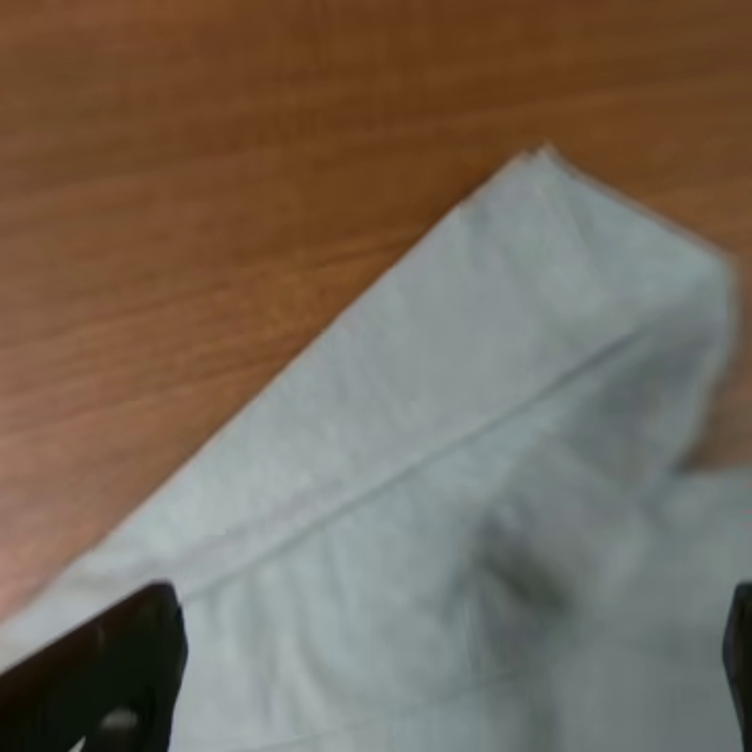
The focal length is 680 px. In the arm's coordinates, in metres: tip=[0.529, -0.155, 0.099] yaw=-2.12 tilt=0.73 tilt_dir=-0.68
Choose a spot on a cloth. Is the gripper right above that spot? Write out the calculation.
Cloth: at (443, 546)
Spot straight below the gripper: (413, 587)
Offset right in the image ≈ 0.009 m
Offset up in the image ≈ 0.012 m
Image right, in the arm's axes = (cos(yaw), sin(yaw)) = (cos(-2.12), sin(-2.12)) = (-0.522, -0.853)
Image up, in the arm's axes = (-sin(yaw), cos(yaw)) = (0.853, -0.522)
Move = offset right × image right + offset up × image up = 0.009 × (-0.522, -0.853) + 0.012 × (0.853, -0.522) = (0.006, -0.014) m
Target = tip + move = (0.529, -0.155) + (0.006, -0.014) = (0.535, -0.169) m
Distance to move = √(0.006² + (-0.014)²) = 0.015 m
Lined up (within 0.02 m)? 0.015 < 0.02, so yes
